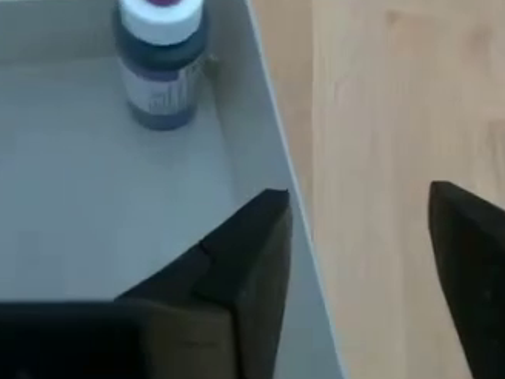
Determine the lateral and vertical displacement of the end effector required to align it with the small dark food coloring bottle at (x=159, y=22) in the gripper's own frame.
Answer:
To line the gripper up with the small dark food coloring bottle at (x=159, y=22) in its own frame, it should move 6.2 centimeters left and 2.6 centimeters up.
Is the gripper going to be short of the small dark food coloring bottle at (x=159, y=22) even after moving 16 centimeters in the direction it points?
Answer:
no
